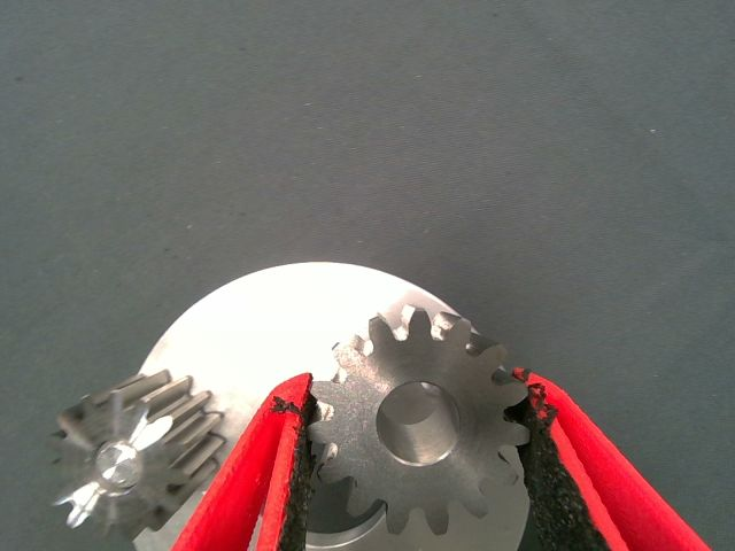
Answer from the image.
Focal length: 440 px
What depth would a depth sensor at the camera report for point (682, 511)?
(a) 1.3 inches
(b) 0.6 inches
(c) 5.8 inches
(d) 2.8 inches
(c) 5.8 inches
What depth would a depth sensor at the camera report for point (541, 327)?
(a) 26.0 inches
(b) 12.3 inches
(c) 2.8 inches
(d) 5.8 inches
(d) 5.8 inches
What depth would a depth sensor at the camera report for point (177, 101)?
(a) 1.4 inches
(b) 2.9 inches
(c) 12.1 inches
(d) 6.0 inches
(d) 6.0 inches
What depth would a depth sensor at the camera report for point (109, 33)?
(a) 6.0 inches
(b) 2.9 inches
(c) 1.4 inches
(a) 6.0 inches
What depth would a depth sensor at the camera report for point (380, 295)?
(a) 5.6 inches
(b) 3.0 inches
(a) 5.6 inches
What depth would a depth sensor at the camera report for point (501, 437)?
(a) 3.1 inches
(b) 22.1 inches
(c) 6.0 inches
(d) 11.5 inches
(a) 3.1 inches
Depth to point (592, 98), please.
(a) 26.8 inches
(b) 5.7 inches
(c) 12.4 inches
(b) 5.7 inches
